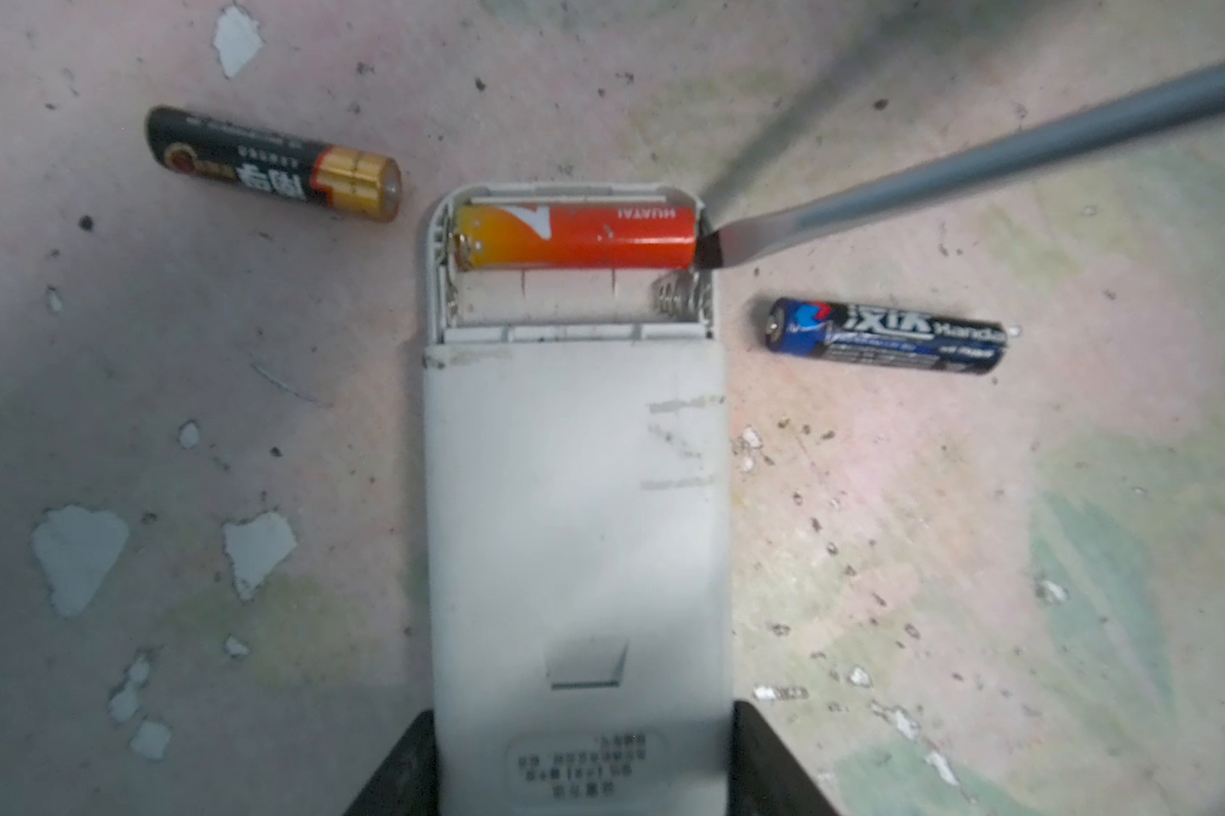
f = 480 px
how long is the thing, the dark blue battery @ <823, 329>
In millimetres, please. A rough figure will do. 44 millimeters
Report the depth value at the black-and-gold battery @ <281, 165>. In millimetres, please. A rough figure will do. 86 millimeters
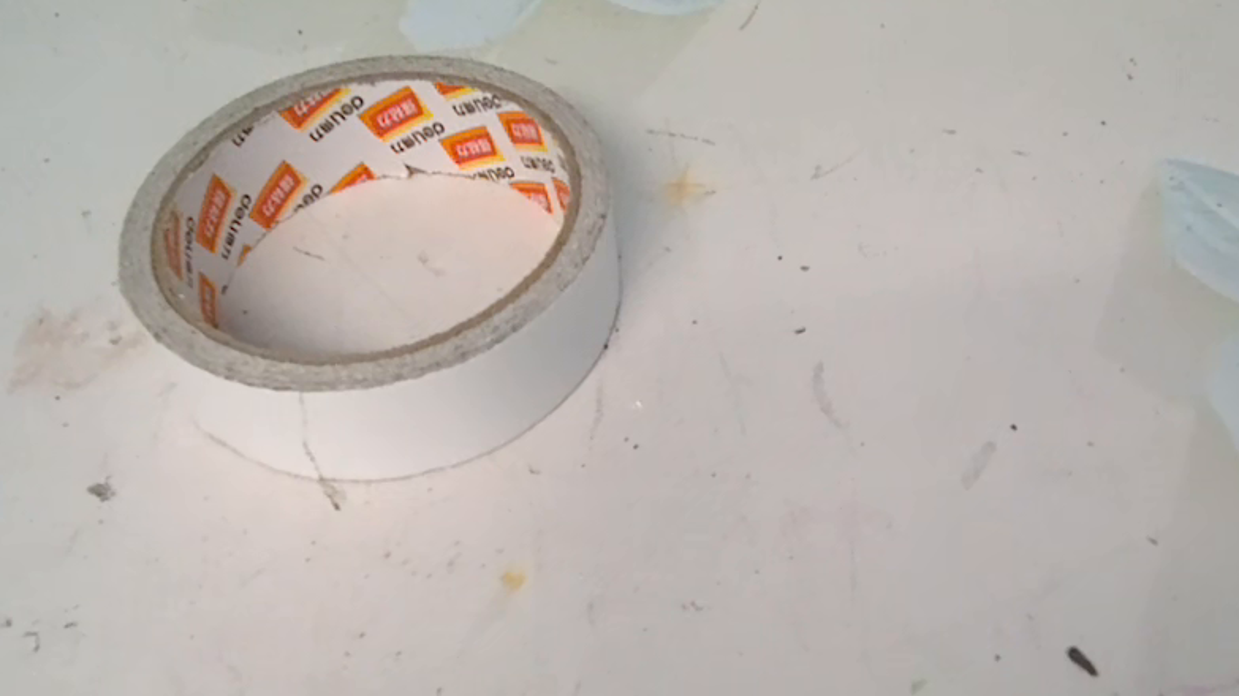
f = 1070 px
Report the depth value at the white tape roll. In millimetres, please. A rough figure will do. 190 millimeters
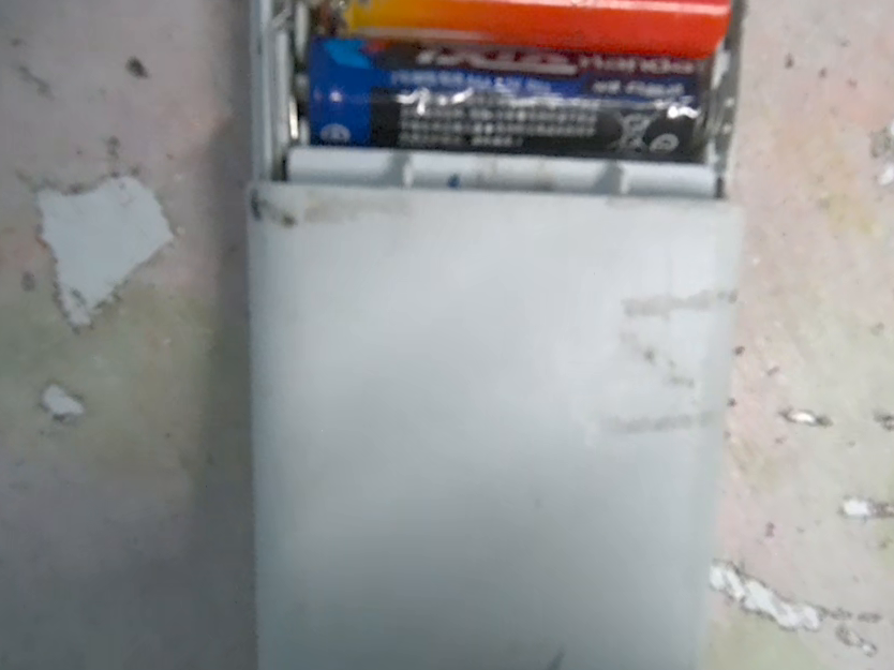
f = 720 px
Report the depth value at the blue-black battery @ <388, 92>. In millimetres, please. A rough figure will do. 74 millimeters
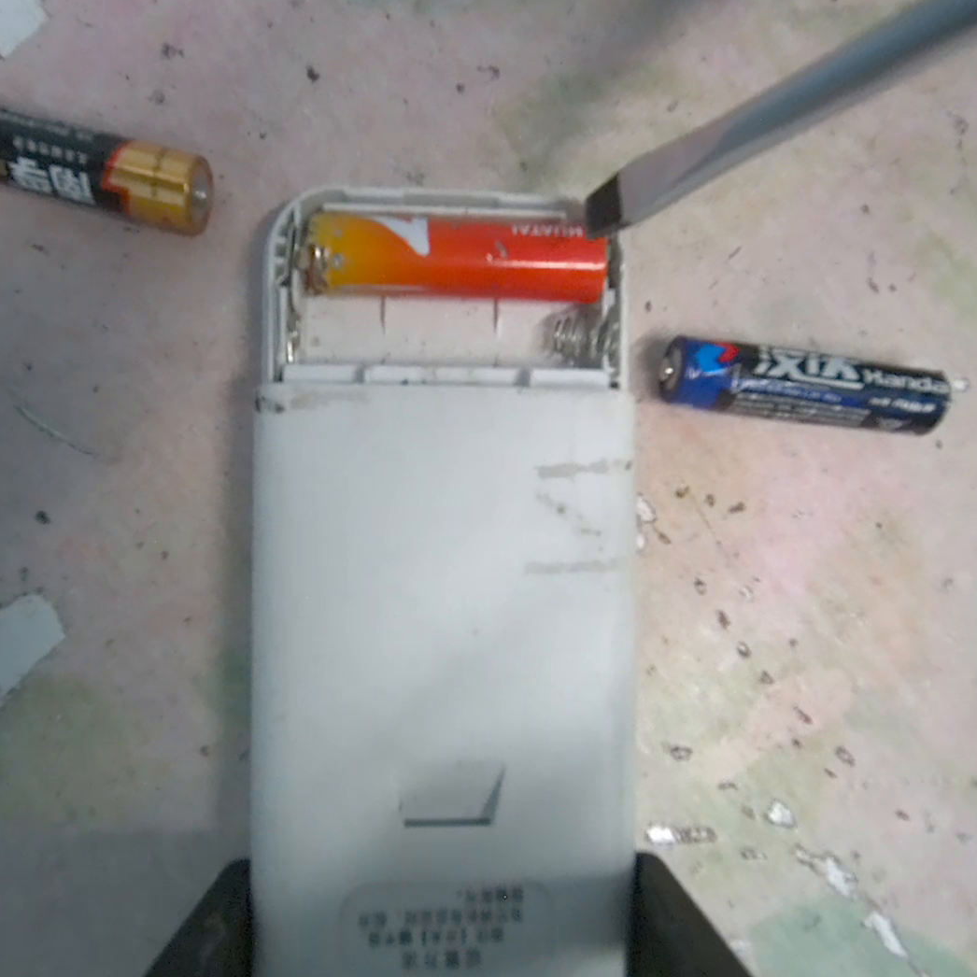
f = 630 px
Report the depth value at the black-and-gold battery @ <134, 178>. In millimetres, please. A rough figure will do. 92 millimeters
